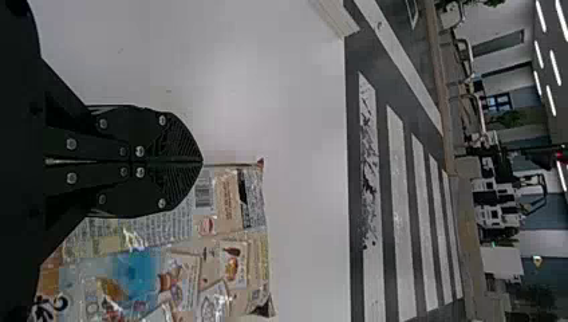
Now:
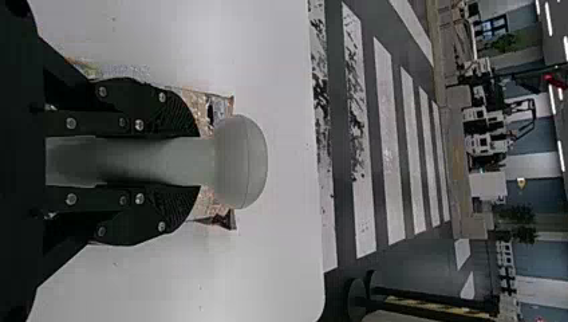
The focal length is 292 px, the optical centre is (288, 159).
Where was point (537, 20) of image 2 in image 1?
[540, 101]
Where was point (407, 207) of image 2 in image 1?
[419, 280]
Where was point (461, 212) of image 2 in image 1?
[474, 289]
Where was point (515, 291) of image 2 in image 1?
out of view
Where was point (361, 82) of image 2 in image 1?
[374, 147]
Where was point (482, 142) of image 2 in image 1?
[493, 215]
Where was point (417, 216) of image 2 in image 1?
[428, 291]
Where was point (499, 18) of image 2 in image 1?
[502, 95]
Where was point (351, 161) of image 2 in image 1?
[363, 228]
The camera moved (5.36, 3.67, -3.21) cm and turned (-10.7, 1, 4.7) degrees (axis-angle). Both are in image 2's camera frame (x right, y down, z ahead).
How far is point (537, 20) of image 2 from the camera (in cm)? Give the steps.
Same point in image 1: (540, 101)
Lens distortion: small
Corrected for the turn = (540, 101) rotated by (10.7, -1, -4.7) degrees = (539, 21)
Parallax in x = 539 - 537 = 2 px, too small to triangulate
Estimated depth ≈ 1193.5 cm
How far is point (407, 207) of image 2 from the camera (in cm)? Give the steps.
Same point in image 1: (419, 280)
Lens distortion: small
Corrected for the turn = (419, 280) rotated by (10.7, -1, -4.7) degrees = (413, 209)
Parallax in x = 413 - 407 = 6 px, too small to triangulate
Estimated depth ≈ 351.5 cm
